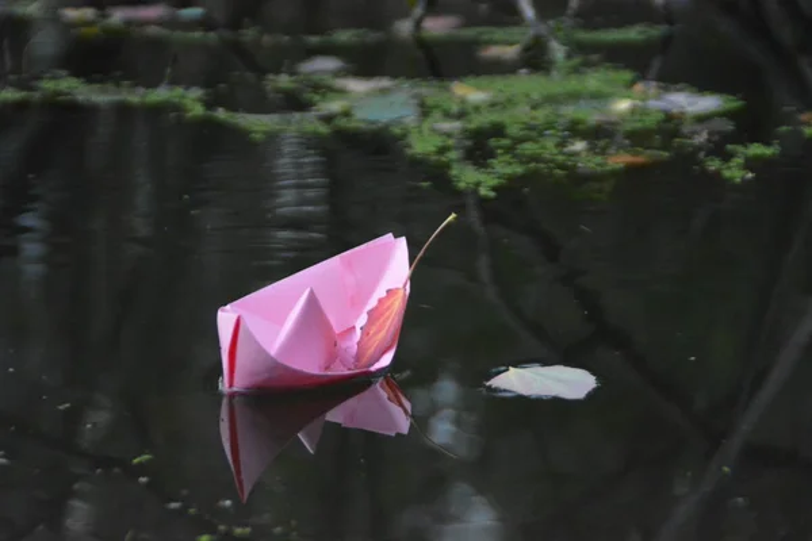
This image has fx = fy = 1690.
the white floating leaf depth value: 0.946 metres
the pink paper boat seen at (310, 321) camera depth: 0.901 metres
the point at (571, 353) range from camera: 0.987 metres
which nearer the point at (130, 425) or the point at (551, 302): the point at (130, 425)
spatial distance the pink paper boat seen at (310, 321) to the white floating leaf seen at (546, 382): 0.141 metres
depth at the point at (556, 332): 1.016 metres
